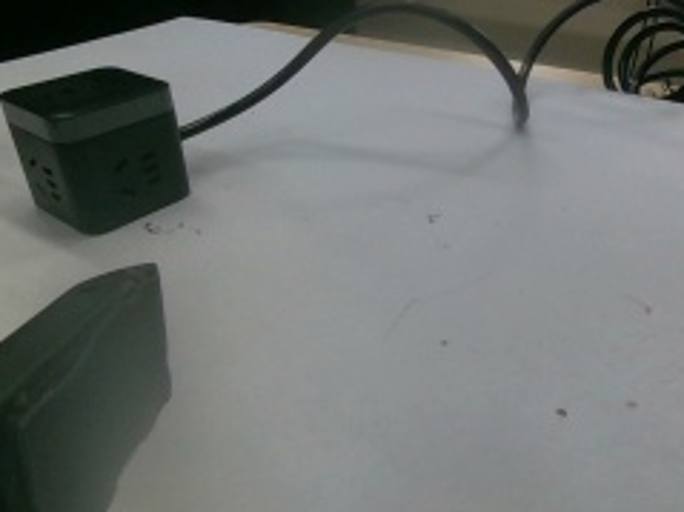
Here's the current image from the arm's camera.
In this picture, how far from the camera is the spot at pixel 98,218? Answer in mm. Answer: 286
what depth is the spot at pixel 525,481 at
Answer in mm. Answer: 163
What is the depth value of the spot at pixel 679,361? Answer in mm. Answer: 194
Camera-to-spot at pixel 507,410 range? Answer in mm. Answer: 184
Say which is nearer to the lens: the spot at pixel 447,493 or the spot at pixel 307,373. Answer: spot at pixel 447,493
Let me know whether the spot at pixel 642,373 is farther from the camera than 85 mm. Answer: yep
